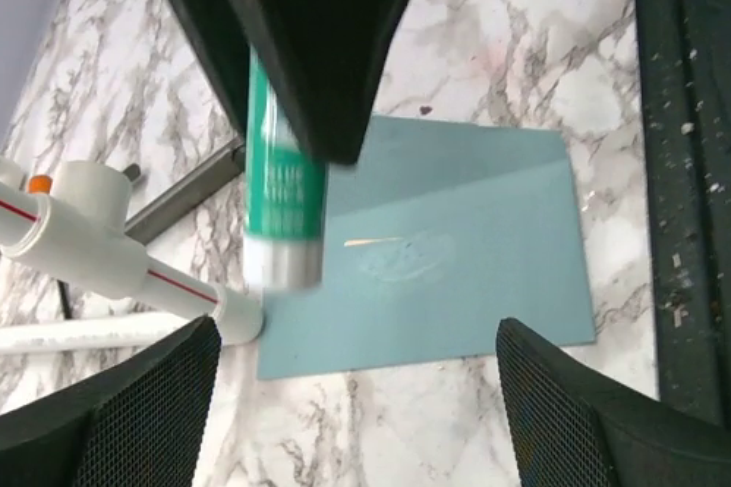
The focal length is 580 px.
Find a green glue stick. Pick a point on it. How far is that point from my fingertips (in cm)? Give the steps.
Where the fingertips would meet: pixel (356, 332), depth ≈ 14.9 cm
Green glue stick: pixel (284, 207), depth ≈ 12.7 cm
Ahead = object depth - fingertip depth = 12.7 - 14.9 = -2.2 cm
Right of the fingertips ≈ -1.5 cm
Down from the fingertips ≈ -3.0 cm
Distance = √(ahead² + right² + down²) = √((-2.2)² + (-1.5)² + (-3.0)²) = 4.0 cm
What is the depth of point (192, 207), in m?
0.480
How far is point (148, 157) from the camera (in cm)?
54.0
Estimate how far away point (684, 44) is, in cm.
34.1
